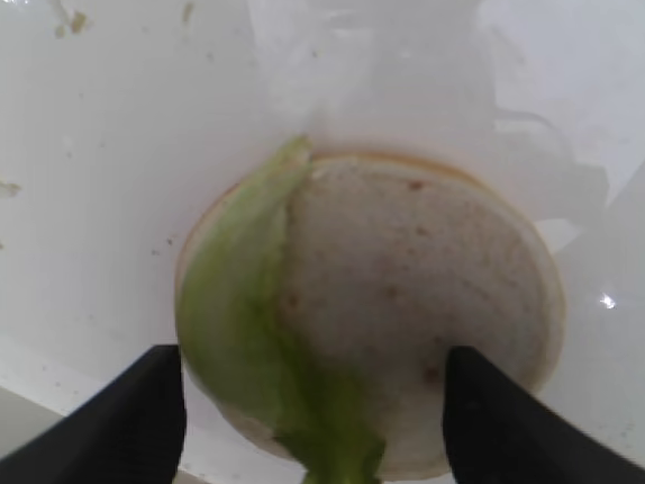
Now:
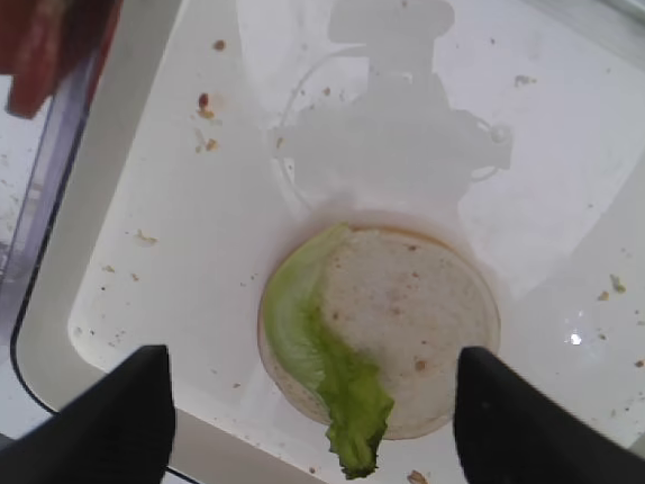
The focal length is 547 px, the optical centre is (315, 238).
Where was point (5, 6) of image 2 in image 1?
out of view
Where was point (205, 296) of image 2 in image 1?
[103, 271]
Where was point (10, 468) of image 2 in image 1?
on the gripper
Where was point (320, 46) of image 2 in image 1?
out of view
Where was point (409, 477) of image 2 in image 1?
out of view
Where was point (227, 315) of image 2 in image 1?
[139, 299]
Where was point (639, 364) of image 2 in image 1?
out of view
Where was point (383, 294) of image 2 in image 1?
[369, 264]
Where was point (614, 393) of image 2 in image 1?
out of view
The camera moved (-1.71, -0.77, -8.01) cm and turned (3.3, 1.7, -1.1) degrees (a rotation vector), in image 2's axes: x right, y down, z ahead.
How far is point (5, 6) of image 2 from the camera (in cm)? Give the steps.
Match in image 1: out of view, so can't triangulate
Depth by eye ≈ 14.9 cm
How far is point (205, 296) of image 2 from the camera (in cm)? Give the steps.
Match in image 1: (103, 271)
Lens distortion: small
Without the rotation = (103, 271) rotated by (-3.3, -1.7, 1.1) degrees = (82, 299)
Shift in x = 82 − 205 = -123 px
Pixels from centre = 82 − 315 = -233 px
Depth = (focal length × move right − pixels from centre × move ahead) ÷ shift = (547 × (-1.71) − (-233) × (-8.01)) ÷ (-123) = (-935.37 − 1866.33) ÷ (-123) = -2801.7 ÷ (-123) = 22.8 cm
